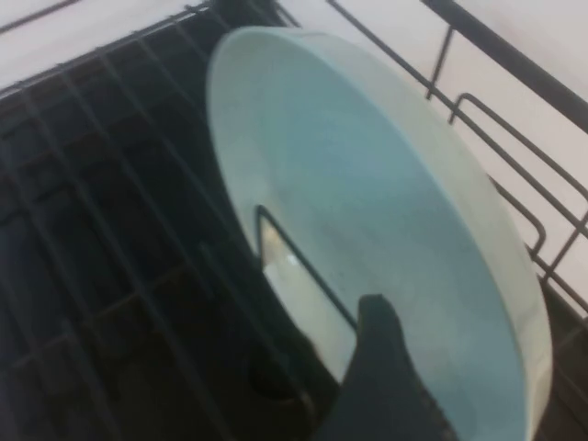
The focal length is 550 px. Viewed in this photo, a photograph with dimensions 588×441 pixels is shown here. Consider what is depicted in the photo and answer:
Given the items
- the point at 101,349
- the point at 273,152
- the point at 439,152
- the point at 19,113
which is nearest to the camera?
the point at 439,152

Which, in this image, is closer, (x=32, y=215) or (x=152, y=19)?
(x=32, y=215)

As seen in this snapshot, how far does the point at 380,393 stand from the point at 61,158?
1.154 feet

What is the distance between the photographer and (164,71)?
40.5 cm

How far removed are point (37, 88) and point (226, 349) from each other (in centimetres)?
25.1

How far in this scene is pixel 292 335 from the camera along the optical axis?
30.3 cm

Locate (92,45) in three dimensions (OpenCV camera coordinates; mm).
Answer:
(-149, -140, 430)

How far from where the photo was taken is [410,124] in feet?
0.50

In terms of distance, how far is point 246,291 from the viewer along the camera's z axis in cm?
31.6

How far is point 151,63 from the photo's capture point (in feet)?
1.37

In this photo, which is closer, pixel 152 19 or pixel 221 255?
pixel 221 255

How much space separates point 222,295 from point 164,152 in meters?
0.11

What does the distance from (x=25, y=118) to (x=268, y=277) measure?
222 millimetres

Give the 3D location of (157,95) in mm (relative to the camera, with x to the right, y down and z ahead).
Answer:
(-93, -95, 400)

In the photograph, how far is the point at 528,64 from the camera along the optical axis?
25.6 centimetres

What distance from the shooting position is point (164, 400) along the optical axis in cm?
29.0

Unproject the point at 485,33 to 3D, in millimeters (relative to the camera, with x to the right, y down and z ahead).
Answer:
(96, -93, 270)

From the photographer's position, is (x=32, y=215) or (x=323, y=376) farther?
(x=32, y=215)

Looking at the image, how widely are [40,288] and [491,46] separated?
0.28m

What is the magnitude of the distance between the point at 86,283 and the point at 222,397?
107 mm

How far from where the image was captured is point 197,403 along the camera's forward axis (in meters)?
0.29

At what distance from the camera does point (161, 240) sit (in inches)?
13.35

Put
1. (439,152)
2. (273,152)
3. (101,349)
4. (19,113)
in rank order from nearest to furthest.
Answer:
(439,152) → (273,152) → (101,349) → (19,113)
